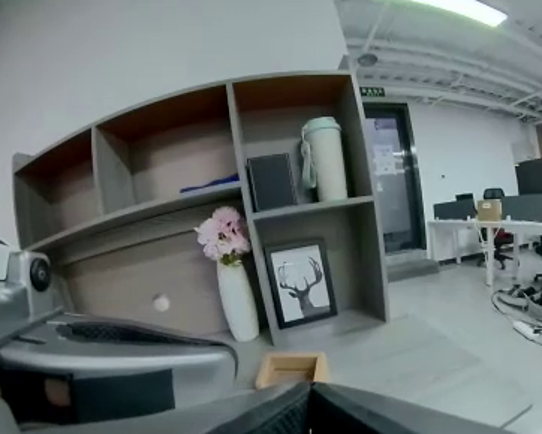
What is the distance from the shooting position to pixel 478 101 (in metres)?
2.670

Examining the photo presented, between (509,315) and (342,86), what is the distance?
84.14 inches

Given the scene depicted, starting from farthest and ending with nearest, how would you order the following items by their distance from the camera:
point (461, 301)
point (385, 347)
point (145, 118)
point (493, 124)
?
point (493, 124) → point (461, 301) → point (145, 118) → point (385, 347)

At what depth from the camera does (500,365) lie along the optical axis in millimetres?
690

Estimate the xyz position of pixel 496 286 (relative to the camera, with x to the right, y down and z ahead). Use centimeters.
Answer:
(246.5, 63.2, 166.3)

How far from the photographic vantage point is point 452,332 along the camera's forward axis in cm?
118.3

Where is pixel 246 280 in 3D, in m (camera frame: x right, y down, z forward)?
(-0.058, 0.140, 0.497)

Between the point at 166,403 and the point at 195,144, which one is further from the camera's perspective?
the point at 195,144

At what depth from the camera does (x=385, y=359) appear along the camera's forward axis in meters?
0.287

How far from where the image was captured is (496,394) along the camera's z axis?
13.4 centimetres

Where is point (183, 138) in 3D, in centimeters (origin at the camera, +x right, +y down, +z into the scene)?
(-22.4, -20.5, 58.6)

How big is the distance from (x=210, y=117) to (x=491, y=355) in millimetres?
1834

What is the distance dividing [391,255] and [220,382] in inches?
137.92

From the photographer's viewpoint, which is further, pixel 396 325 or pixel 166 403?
pixel 396 325

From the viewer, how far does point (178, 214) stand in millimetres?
559

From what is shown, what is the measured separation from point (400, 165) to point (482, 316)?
2.481 meters

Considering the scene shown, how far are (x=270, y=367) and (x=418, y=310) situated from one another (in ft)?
6.681

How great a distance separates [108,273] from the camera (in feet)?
1.894

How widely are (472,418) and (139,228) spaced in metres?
0.735

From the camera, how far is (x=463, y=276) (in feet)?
7.314

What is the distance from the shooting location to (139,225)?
56.2cm

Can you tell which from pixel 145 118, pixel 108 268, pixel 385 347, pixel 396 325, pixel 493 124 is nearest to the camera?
pixel 385 347

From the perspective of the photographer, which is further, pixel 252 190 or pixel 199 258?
pixel 199 258
